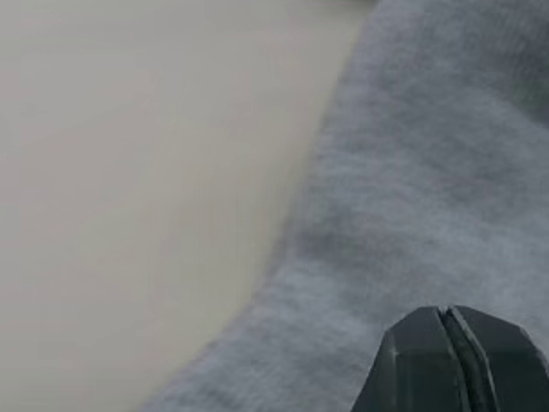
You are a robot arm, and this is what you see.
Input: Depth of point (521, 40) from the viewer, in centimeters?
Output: Looks like 14.5 cm.
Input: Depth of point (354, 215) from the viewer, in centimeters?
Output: Looks like 12.4 cm.
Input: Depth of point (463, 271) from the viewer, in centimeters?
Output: Looks like 11.7 cm.
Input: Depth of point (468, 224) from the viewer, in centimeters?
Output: Looks like 12.4 cm.
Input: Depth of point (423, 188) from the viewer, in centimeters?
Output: Looks like 12.9 cm.
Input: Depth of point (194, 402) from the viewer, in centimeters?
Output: Looks like 9.3 cm.
